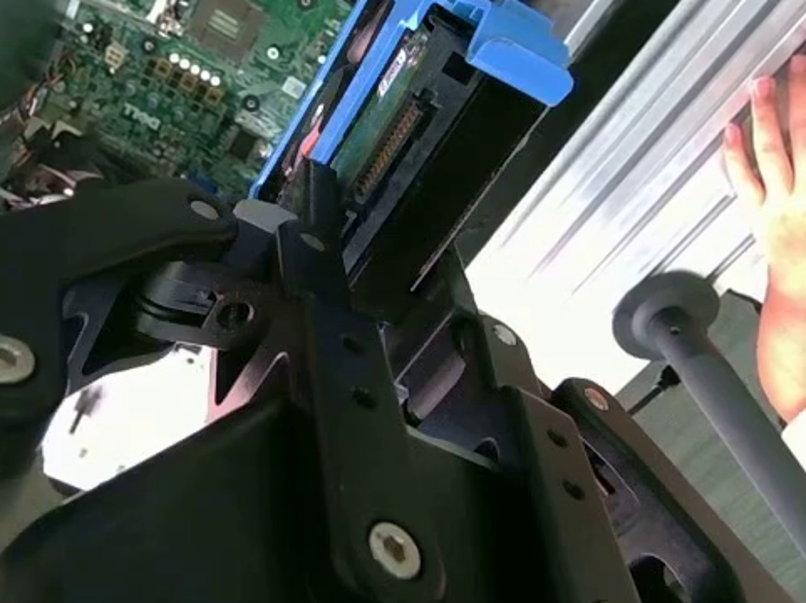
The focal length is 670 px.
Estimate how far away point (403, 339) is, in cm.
13.9
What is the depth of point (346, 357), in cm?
8.8
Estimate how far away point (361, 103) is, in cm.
15.4
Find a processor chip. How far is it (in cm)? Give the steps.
Pixel: (225, 22)
Edge pixels: (198, 7), (256, 41)
Size in pixels = √((256 − 198)² + (41 − 7)²) = 67 px
Actual size ≈ 4.1 cm
Depth = focal length × actual size / size in pixels = 670 × 4.1 / 67 = 41.0 cm
